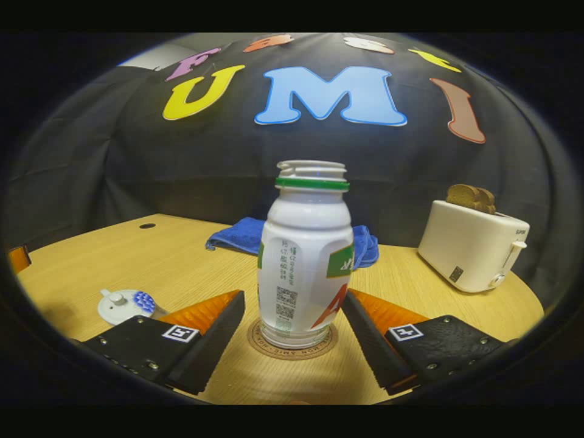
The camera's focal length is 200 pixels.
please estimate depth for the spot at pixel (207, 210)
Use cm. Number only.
57.9
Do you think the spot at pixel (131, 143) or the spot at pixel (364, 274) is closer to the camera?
spot at pixel (364, 274)
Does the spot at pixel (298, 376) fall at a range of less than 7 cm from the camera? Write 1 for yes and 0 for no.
0
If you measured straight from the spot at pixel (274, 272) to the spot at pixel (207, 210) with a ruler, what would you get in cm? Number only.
53.9
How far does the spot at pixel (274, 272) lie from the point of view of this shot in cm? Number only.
10.6
